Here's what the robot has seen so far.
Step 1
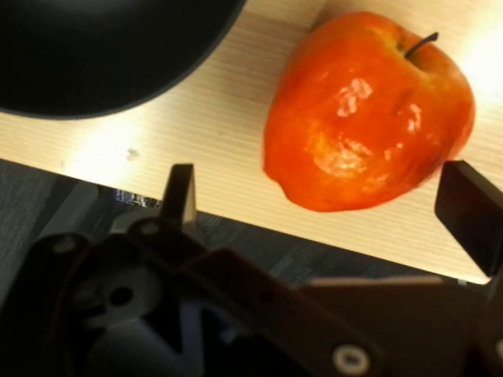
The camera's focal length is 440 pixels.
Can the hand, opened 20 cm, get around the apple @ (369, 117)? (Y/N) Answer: Y
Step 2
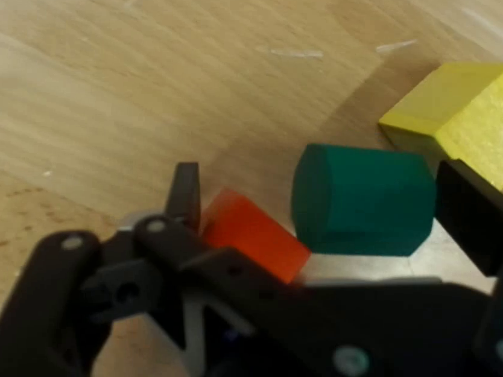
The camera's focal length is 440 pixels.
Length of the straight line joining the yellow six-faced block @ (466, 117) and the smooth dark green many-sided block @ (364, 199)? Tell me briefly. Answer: Straight line: 4.8 cm.
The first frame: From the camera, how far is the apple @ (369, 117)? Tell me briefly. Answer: Maybe 15.3 cm.
